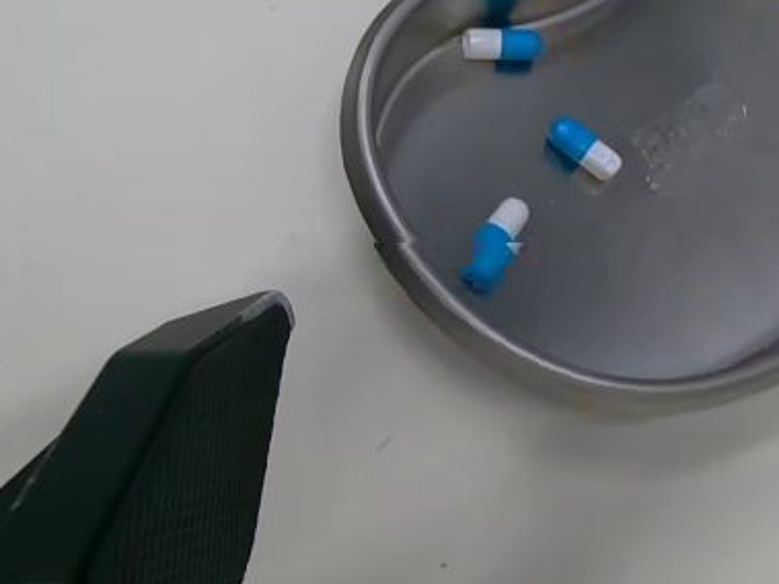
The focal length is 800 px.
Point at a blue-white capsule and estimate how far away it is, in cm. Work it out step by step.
Location: (486, 44)
Edges: (463, 45), (543, 45)
Size in the image = 543 − 463 = 80 px
Real size ≈ 2.1 cm
Depth = focal length × real size / size in the image = 800 × 2.1 / 80 = 21.0 cm
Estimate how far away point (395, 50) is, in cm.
17.5
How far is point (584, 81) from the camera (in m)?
0.203
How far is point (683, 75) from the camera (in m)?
0.211
